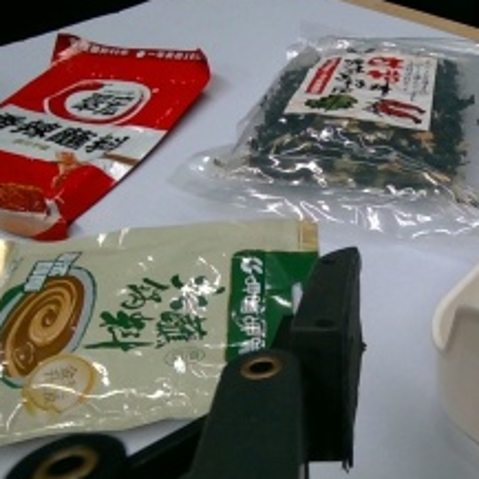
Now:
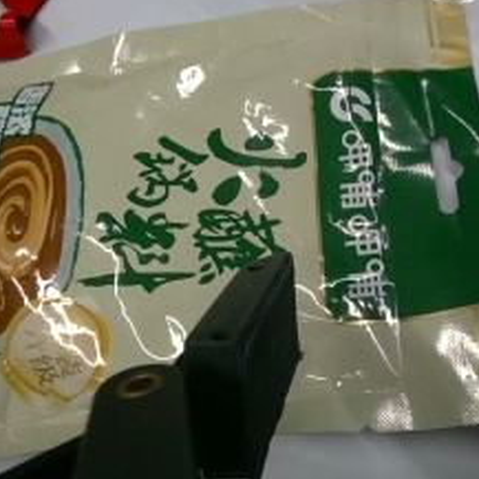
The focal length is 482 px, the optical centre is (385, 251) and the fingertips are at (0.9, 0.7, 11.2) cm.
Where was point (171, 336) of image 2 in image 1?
[133, 374]
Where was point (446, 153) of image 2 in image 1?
[299, 289]
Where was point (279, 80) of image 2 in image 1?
[214, 253]
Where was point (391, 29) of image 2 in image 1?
[278, 233]
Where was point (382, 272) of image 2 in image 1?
[259, 343]
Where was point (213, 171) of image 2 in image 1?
[171, 293]
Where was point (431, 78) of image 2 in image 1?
[296, 255]
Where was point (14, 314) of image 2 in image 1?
[37, 364]
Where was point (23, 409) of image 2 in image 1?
[28, 421]
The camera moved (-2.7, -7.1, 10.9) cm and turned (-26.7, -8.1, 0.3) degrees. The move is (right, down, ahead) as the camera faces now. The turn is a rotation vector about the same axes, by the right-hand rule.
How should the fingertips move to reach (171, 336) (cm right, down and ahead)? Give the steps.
In image 1: (133, 374)
Lens distortion: small
Without the rotation = (133, 374) rotated by (26.7, 8.1, -0.3) degrees = (217, 145)
Shift in y = 145 - 336 = -191 px
Pixels from centre = 145 - 251 = -106 px
Depth = (focal length * move down - pixels from centre * move ahead) / shift = (482 * (-7.1) - (-106) * 10.9) / (-191) = (-3422.2 - (-1155.4)) / (-191) = -2266.8 / (-191) = 11.9 cm
Right of the camera = (x - centre x) * depth / focal length = (171 - 385) * 11.9 / 482 = -5.3 cm
Down from the camera = (y - centre y) * depth / focal length = (336 - 251) * 11.9 / 482 = 2.1 cm
Offset = (right, down, depth) - fingertips = (-5.3, 2.1, 11.9) - (0.9, 0.7, 11.2) = (-6.2, 1.4, 0.7) cm
Between the fingers? no
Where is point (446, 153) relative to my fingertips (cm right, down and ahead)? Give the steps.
In image 1: (299, 289)
Lens distortion: small
Without the rotation = (299, 289) rotated by (26.7, 8.1, -0.3) degrees = (365, 56)
Shift in y = 56 - 153 = -97 px
Pixels from centre = 56 - 251 = -195 px
Depth = (focal length * move down - pixels from centre * move ahead) / shift = (482 * (-7.1) - (-195) * 10.9) / (-97) = (-3422.2 - (-2125.5)) / (-97) = -1296.7 / (-97) = 13.4 cm
Right of the camera = (x - centre x) * depth / focal length = (446 - 385) * 13.4 / 482 = 1.7 cm
Down from the camera = (y - centre y) * depth / focal length = (153 - 251) * 13.4 / 482 = -2.7 cm
Offset = (right, down, depth) - fingertips = (1.7, -2.7, 13.4) - (0.9, 0.7, 11.2) = (0.8, -3.4, 2.2) cm
Between the fingers? no
